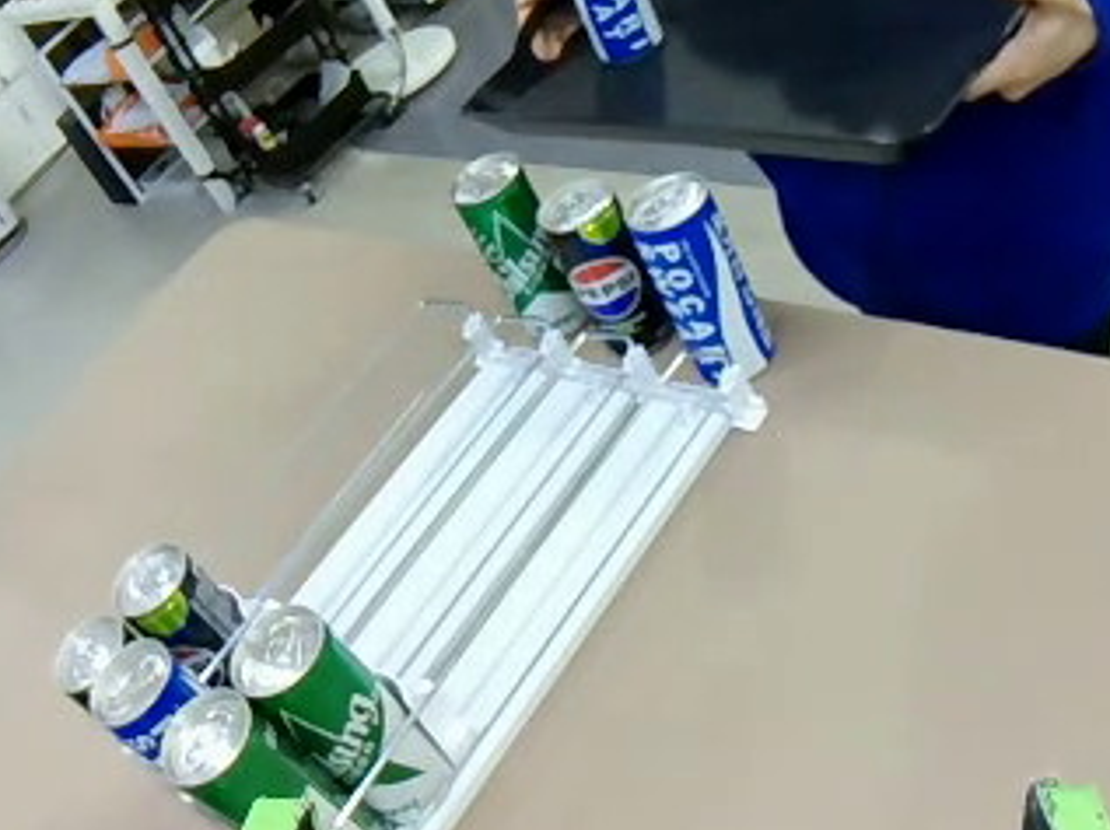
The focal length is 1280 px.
Determine whether the can at (681, 229) is narrower than 80 mm.
A) No B) Yes
Answer: B
Could you tell me how long the can at (681, 229) is in the real world?
A) 507 mm B) 250 mm C) 1027 mm D) 123 mm
Answer: D
